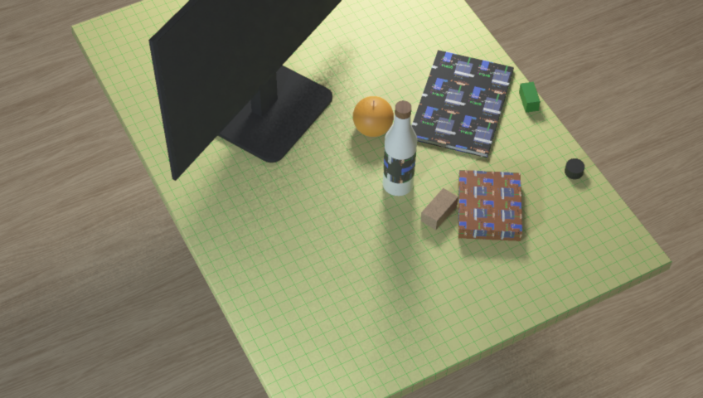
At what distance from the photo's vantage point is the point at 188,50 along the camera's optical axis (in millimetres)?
2161

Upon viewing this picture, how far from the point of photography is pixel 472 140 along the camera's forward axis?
99.98 inches

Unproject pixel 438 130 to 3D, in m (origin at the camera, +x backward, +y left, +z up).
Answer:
(-2.553, -0.173, 0.136)

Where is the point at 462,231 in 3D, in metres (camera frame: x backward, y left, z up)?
(-2.399, -0.206, -0.061)

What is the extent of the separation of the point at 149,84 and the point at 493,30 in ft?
5.03

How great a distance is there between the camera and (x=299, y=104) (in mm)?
2590

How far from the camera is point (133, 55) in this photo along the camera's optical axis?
2676 mm

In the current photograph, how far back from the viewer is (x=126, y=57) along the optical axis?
105.17 inches

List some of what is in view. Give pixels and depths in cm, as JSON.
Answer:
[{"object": "block", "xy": [529, 97], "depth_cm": 258.2}, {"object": "cap", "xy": [574, 168], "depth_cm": 249.1}]

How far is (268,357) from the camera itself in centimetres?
226.6

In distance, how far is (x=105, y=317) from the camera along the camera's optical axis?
3.28 metres

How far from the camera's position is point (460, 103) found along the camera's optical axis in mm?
2595

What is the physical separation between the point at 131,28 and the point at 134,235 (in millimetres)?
854

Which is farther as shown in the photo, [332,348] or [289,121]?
[289,121]

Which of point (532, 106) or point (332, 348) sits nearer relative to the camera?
point (332, 348)

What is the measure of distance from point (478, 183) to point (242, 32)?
1.757 ft

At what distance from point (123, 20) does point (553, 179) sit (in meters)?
0.97

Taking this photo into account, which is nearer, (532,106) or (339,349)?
(339,349)
